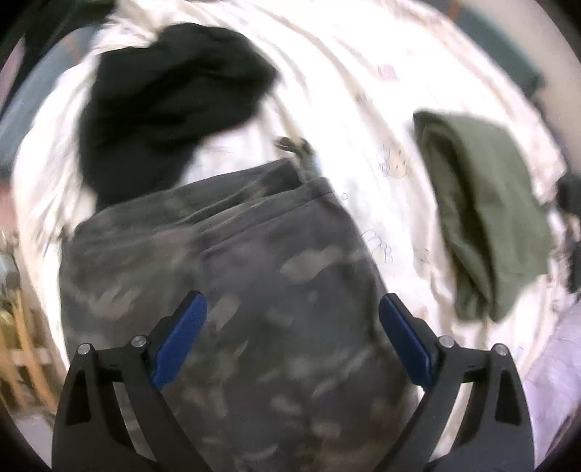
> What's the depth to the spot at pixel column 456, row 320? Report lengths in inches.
The spot at pixel column 456, row 320 sits about 8.9 in away.
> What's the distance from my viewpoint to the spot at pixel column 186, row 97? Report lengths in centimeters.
24.7 cm from the camera.
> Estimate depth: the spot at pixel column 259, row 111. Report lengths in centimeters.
Around 28.8 cm.
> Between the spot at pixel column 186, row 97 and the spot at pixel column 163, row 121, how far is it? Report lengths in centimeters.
I'd say 4.7 cm.
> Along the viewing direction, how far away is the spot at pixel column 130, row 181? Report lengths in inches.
I'd estimate 10.1 in.
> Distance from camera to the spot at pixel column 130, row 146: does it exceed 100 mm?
Yes
